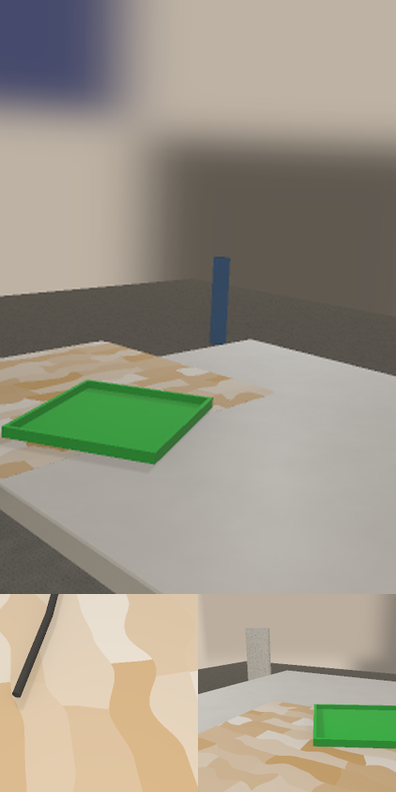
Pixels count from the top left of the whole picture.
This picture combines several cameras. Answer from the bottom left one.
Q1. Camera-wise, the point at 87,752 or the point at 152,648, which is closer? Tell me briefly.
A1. Going with the point at 87,752.

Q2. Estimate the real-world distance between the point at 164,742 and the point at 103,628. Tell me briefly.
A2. Best guess: 98 mm.

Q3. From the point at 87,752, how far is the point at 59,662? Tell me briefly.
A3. Close to 71 mm.

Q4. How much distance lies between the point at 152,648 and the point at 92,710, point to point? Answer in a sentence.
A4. I'd say 65 mm.

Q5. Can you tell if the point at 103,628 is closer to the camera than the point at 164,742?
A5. no

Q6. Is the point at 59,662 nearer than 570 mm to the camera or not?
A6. yes

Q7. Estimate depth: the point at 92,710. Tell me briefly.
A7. Estimated at 256 mm.

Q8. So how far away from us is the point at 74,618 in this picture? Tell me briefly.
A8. 300 mm from the camera.

